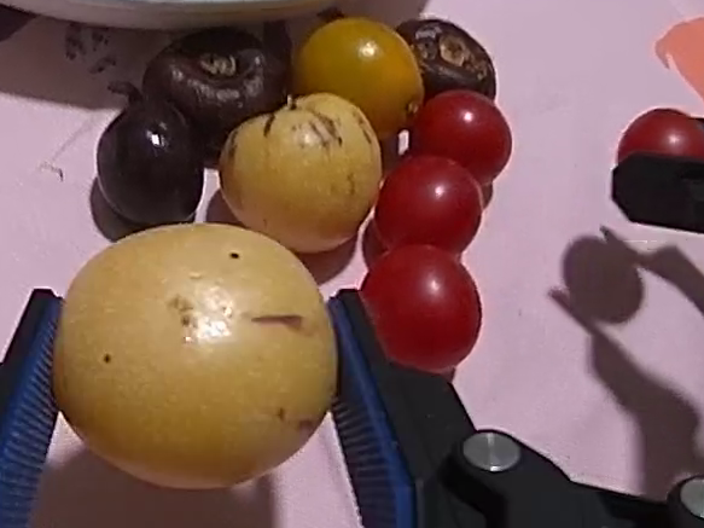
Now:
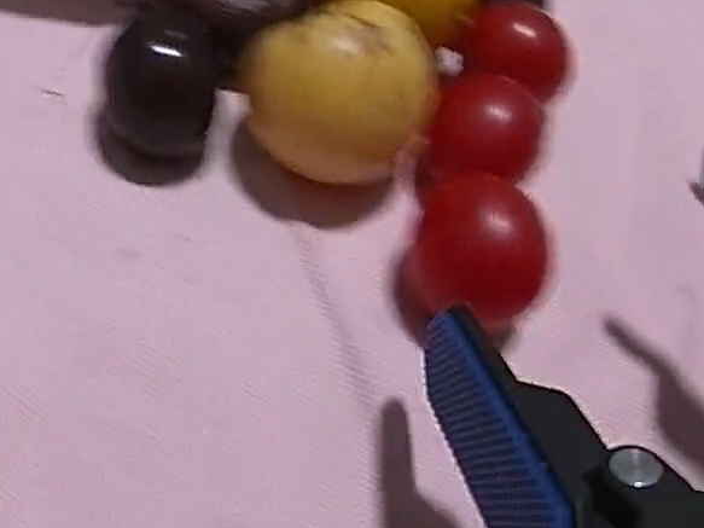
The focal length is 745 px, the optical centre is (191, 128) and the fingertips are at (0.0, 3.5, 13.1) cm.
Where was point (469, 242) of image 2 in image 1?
[410, 303]
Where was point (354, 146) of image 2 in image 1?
[312, 222]
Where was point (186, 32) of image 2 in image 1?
[169, 122]
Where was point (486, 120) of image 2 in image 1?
[428, 198]
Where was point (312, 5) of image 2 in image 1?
[282, 97]
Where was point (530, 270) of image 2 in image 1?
[461, 325]
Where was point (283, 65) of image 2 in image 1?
[252, 153]
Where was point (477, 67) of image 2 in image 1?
[423, 150]
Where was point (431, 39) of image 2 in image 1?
[381, 128]
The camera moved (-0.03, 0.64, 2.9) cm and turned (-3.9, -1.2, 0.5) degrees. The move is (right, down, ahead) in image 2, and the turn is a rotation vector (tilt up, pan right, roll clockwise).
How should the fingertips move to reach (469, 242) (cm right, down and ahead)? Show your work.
Match in image 1: (410, 303)
Lens distortion: too large to triangulate
Estimated depth ≈ 13.1 cm
Right of the camera ≈ 5.2 cm
Down from the camera ≈ 2.1 cm
Offset = (right, down, depth) - fingertips = (5.2, 2.1, 13.1) - (0.0, 3.5, 13.1) = (5.2, -1.4, 0.0) cm
Is that point where the fingertips would close? no
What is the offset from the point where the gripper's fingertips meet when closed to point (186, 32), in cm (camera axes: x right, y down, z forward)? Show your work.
Match in image 1: (169, 122)
Lens distortion: small
Without the rotation = (169, 122) rotated by (3.9, 1.2, -0.5) degrees = (184, 71)
Parallax in y = 71 - 32 = 39 px
Pixels from centre = 71 - 128 = -57 px
Depth = (focal length · move down - pixels from centre · move ahead) / parallax = (745 · 0.64 - (-57) · 2.9) / 39 = (476.8 - (-165.3)) / 39 = 642.1 / 39 = 16.5 cm
Right of the camera = (x - centre x) · depth / focal length = (186 - 191) · 16.5 / 745 = -0.1 cm
Down from the camera = (y - centre y) · depth / focal length = (32 - 128) · 16.5 / 745 = -2.1 cm
Offset = (right, down, depth) - fingertips = (-0.1, -2.1, 16.5) - (0.0, 3.5, 13.1) = (-0.1, -5.6, 3.4) cm
Is that point where the fingertips would close? no
